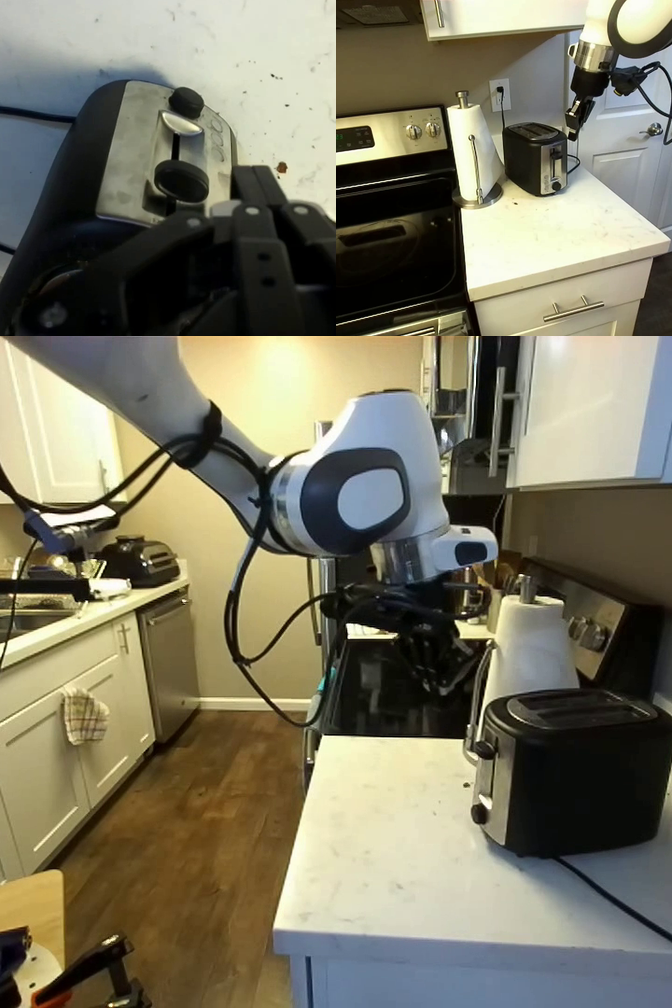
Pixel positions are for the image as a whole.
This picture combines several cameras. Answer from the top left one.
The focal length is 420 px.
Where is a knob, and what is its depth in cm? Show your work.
Pixel: (185, 101)
Edge pixels: (171, 95), (202, 110)
Size in the image = √((202 − 171)² + (110 − 95)²) = 34 px
Real size ≈ 2.8 cm
Distance from the camera = focal length × real size ÷ size in the image = 420 × 2.8 ÷ 34 = 34.6 cm
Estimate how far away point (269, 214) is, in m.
0.128
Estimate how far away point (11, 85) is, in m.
0.387
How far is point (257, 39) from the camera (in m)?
0.353
